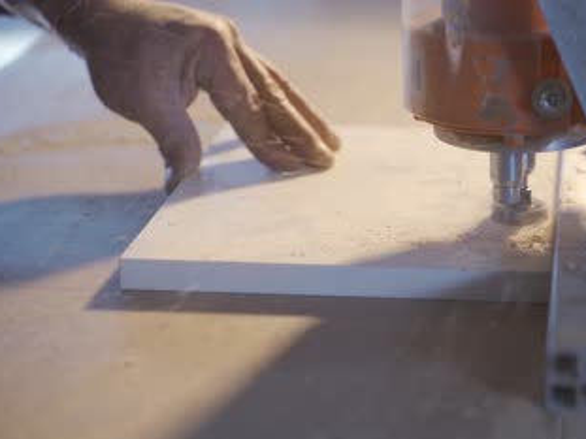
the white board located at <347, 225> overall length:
29.4 centimetres
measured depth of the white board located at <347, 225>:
119.2 centimetres
